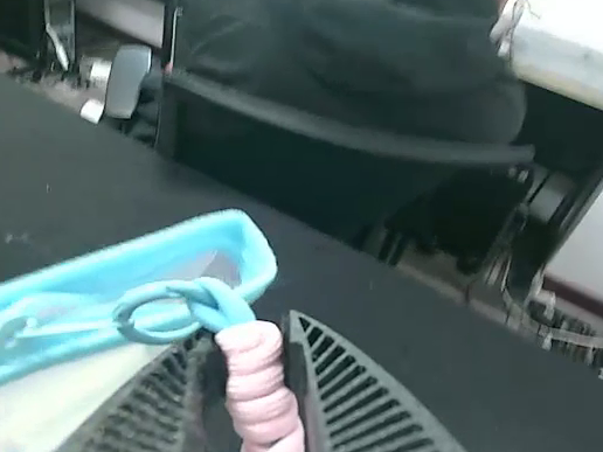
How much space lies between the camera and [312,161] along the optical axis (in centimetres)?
57.1

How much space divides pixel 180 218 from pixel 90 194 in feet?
0.27

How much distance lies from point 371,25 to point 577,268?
1137 millimetres

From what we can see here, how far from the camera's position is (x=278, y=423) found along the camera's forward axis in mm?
120

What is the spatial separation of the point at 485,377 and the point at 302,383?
33.3cm

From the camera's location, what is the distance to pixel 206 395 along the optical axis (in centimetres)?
10.5

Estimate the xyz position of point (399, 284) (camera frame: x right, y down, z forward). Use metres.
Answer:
(0.085, 0.051, 0.462)

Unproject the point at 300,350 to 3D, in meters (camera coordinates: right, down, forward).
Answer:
(0.000, 0.028, 0.119)

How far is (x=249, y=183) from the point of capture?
0.60 m

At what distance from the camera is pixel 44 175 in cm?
47.5

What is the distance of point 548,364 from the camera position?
1.401 ft

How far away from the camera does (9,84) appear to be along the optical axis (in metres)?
0.58

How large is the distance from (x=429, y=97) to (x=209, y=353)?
49.7 cm

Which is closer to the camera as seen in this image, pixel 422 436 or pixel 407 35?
pixel 422 436

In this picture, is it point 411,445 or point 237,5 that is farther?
point 237,5

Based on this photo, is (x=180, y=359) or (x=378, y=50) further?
(x=378, y=50)

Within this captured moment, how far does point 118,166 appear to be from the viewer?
50.8cm
